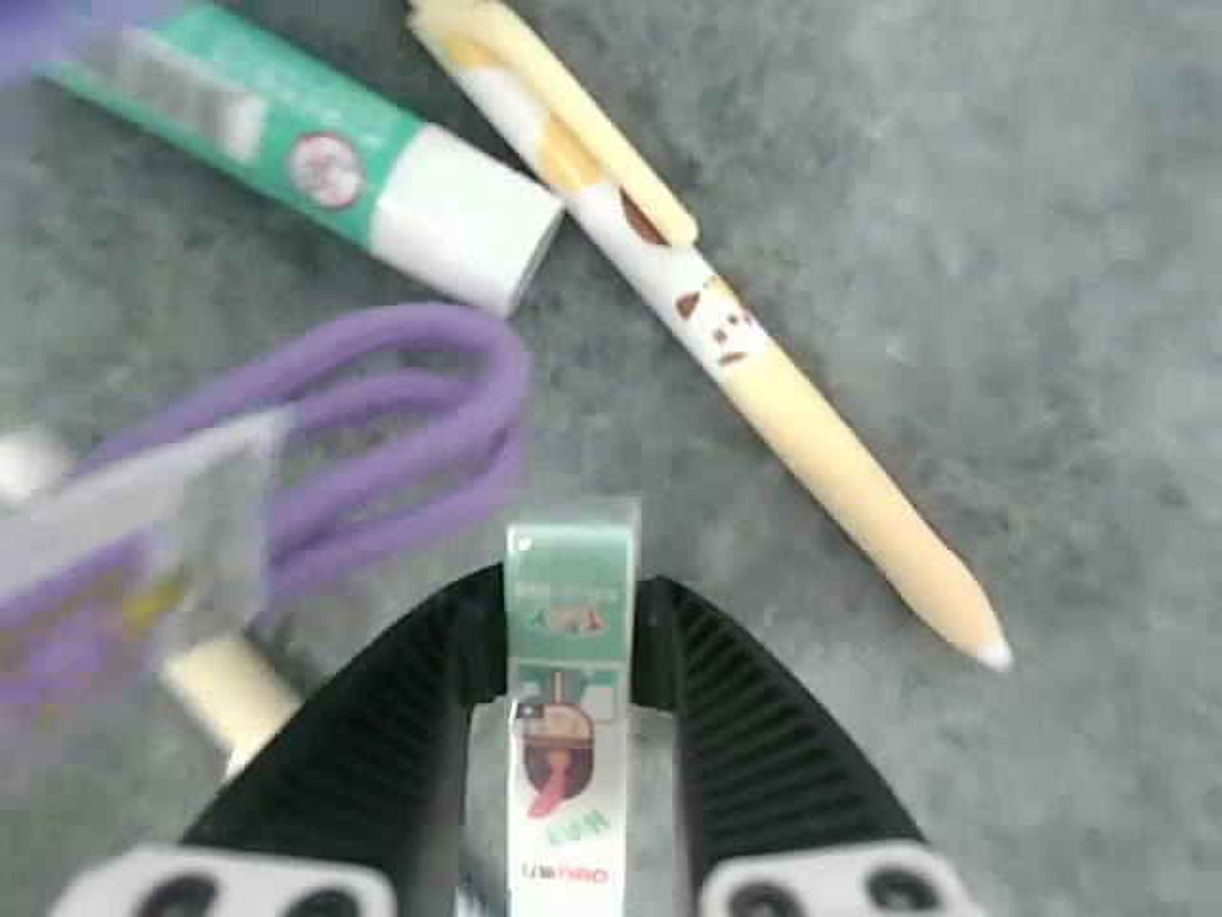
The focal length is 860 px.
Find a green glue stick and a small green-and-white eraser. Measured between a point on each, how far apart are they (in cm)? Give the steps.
Green glue stick: pixel (289, 140), depth ≈ 11.3 cm
Small green-and-white eraser: pixel (568, 726), depth ≈ 12.5 cm
Difference across the image ≈ 8.8 cm
Depth difference = 12.5 - 11.3 = 1.2 cm
Distance = sqrt(difference across the image^2 + depth difference^2) = sqrt(8.8^2 + 1.2^2) = 8.9 cm
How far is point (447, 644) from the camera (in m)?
0.11
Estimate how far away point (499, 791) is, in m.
0.16
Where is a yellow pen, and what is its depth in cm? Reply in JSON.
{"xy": [764, 383], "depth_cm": 13.1}
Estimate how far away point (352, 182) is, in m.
0.12
